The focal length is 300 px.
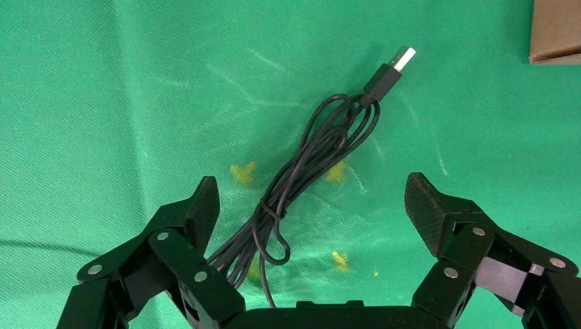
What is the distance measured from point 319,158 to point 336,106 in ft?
0.106

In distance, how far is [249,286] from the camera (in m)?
0.178

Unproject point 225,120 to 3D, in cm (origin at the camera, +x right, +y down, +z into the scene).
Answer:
(-3.6, -2.6, 16.1)

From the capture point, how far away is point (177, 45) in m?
0.151

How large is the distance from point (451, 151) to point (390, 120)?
46 mm

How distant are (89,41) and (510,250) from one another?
197 mm

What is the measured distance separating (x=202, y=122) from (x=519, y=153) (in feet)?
0.658

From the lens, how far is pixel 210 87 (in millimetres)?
157

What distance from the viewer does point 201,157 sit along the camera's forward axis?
0.162 meters

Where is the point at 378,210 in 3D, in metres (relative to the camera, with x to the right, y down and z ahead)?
(0.053, 0.026, 0.184)

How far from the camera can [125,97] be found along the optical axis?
0.151 metres

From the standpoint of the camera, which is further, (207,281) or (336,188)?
(336,188)

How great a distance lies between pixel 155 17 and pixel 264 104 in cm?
6.8

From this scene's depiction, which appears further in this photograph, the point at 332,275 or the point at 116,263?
the point at 332,275

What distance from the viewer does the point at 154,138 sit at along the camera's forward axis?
156 mm

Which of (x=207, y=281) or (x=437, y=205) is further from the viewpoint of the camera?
(x=437, y=205)

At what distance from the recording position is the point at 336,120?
16.0 cm

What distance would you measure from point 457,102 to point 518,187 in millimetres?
76

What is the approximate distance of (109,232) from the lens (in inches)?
6.33

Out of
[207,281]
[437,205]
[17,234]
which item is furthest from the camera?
[17,234]

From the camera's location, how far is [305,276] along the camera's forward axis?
0.603ft

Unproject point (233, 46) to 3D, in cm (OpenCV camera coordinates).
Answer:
(-3.1, -6.3, 15.5)

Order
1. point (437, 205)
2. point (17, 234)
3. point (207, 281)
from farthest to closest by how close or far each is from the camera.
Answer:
point (17, 234)
point (437, 205)
point (207, 281)
